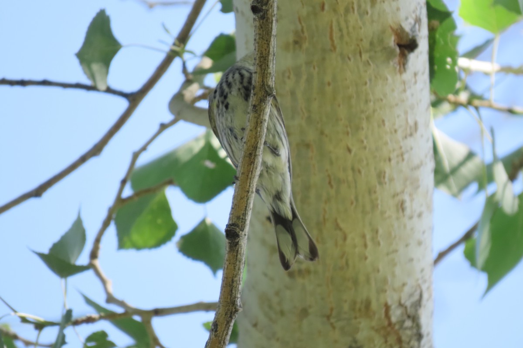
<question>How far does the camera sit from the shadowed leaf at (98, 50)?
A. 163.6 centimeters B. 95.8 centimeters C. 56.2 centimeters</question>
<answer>C</answer>
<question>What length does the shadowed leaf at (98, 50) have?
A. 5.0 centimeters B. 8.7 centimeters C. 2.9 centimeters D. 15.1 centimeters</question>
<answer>A</answer>
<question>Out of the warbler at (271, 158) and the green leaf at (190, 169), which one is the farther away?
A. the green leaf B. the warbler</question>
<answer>A</answer>
